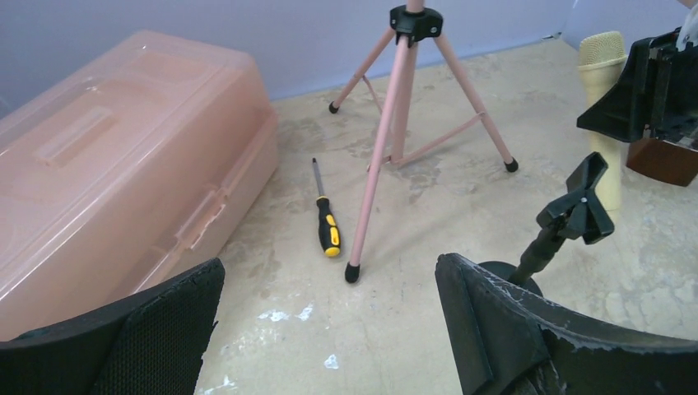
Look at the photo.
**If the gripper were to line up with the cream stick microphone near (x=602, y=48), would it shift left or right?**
Right.

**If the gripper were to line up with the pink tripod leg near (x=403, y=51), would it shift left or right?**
Right.

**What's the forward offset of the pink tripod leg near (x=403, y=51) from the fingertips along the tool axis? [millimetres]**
Approximately 299 mm.

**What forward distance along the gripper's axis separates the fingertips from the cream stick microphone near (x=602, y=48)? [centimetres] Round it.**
Approximately 30 cm.

